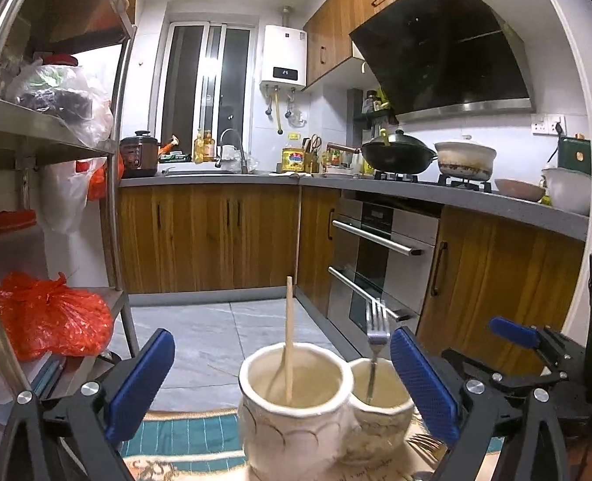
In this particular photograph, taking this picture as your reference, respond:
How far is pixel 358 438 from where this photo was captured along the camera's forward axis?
0.584 feet

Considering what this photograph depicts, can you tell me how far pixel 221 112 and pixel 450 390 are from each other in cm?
229.9

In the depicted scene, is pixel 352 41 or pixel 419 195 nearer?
pixel 419 195

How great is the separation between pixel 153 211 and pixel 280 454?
1.468 meters

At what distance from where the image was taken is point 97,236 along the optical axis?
1.202 metres

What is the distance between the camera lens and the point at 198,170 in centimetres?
185.5

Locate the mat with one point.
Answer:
(419, 479)

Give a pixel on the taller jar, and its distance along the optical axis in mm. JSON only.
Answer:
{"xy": [292, 413], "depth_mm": 142}

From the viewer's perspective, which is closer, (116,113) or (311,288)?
(116,113)

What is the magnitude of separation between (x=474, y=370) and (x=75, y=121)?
0.592 metres

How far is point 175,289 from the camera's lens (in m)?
1.486

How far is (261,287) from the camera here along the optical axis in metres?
1.672

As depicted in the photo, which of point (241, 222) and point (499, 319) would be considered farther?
point (241, 222)

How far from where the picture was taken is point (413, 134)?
4.646 ft

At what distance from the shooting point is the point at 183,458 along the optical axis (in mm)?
189

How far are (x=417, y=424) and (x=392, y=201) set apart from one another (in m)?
0.726

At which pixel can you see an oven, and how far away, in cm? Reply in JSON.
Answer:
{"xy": [380, 268], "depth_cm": 90.4}

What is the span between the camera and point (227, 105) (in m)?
1.981

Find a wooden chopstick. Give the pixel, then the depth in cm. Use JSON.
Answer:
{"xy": [289, 338], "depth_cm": 21.1}

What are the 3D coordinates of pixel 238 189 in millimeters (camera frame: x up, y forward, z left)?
(289, 1491, 324)

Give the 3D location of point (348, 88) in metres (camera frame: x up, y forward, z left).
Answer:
(1.166, 1.805, -0.415)
